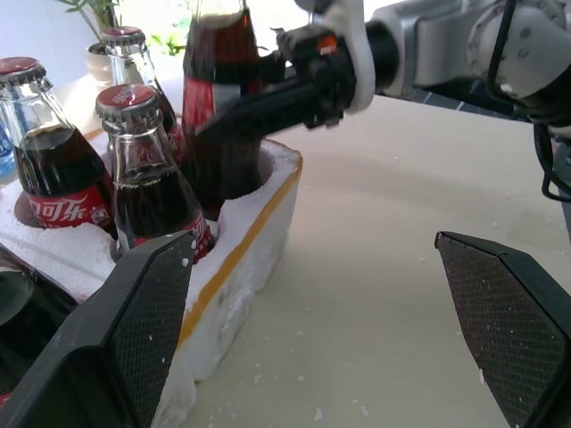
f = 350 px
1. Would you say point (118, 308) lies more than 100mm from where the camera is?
nope
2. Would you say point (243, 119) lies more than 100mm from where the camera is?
yep
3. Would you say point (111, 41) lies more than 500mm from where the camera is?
nope
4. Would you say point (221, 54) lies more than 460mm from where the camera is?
nope
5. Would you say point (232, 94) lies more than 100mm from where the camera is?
yep
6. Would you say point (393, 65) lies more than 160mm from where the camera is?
yep
